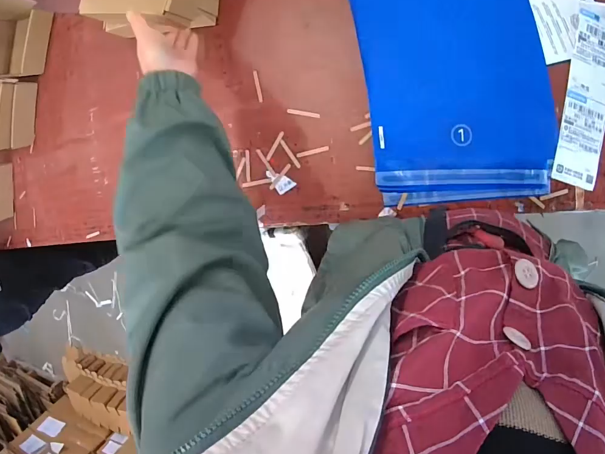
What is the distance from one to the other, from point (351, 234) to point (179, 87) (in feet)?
0.93

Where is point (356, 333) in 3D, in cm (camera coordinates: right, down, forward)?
(2.9, 5.8, 19.8)

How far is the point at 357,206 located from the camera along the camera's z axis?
1.773 ft

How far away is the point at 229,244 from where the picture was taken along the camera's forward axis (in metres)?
0.32

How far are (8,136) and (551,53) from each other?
1.05 metres

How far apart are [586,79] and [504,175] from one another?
0.683 feet

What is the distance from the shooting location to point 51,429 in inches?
80.34

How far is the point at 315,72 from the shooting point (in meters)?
0.51

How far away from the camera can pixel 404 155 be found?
495 mm

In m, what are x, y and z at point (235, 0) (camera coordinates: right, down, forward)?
(-0.107, -0.359, 0.506)

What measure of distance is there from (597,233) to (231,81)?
1428 mm

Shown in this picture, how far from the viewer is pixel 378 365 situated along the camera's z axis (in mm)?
190

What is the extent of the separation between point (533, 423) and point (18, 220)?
44.15 inches

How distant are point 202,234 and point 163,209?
0.05 metres

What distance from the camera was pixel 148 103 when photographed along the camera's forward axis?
1.103 feet

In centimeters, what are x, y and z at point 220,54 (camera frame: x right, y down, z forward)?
(-12.9, -27.3, 53.5)

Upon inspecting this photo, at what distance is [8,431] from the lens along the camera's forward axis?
6.595 feet

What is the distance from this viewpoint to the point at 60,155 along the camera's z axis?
2.265ft
